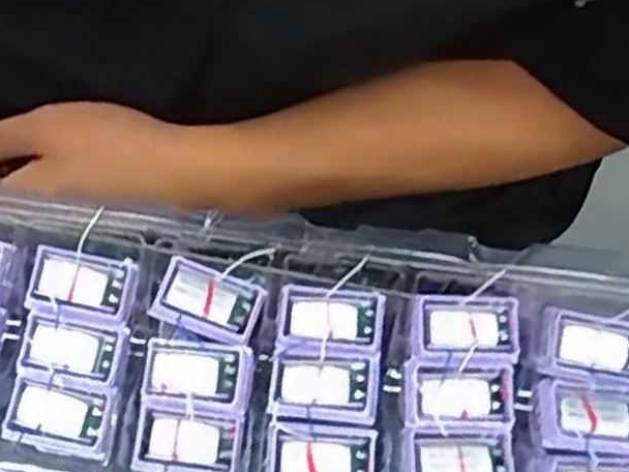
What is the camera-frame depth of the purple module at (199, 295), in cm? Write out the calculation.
Edges: (159, 284), (256, 320)
True size across the view ≈ 3.4 cm
Size in pixels = √((256 - 159)² + (320 - 284)²) = 103 px
Focal length ≈ 820 px
Depth = focal length · true size / size in pixels = 820 · 3.4 / 103 = 27.1 cm
